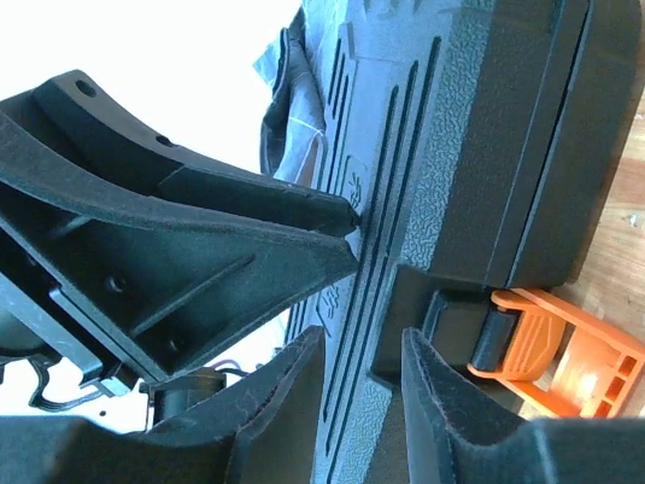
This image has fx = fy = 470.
How much do the fingers need to go left or right to get in line with the black tool case at (475, 104)? Tell me briefly.
Around 0.032 metres to the right.
How far forward, along the gripper's axis, is the black tool case at (475, 104) from the tips of the jaws? Answer in a sentence.
The black tool case at (475, 104) is 0.039 metres ahead.
